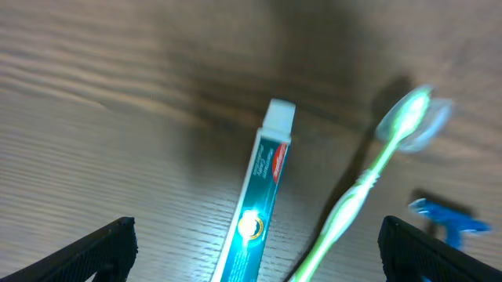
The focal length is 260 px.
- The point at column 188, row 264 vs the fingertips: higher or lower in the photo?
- Lower.
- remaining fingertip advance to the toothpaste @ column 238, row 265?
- 1.5 in forward.
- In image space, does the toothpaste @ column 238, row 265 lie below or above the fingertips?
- Below.
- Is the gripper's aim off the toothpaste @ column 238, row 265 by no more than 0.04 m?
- nope
